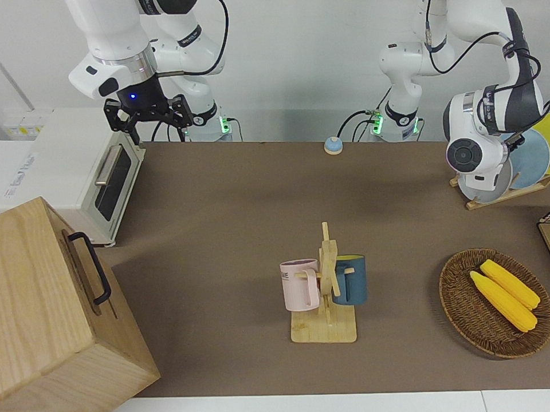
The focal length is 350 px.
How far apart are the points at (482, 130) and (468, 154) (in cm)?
7.0
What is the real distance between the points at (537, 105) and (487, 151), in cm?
11.7
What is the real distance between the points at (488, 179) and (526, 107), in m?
0.209
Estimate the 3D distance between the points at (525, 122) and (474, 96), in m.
0.112
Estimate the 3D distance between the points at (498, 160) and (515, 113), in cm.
13.8
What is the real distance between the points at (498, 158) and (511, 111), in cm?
13.5
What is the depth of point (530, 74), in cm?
68.3
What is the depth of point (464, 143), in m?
0.713
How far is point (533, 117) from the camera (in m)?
0.678
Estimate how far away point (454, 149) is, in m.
0.731
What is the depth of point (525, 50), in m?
0.695
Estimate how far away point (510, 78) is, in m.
0.699
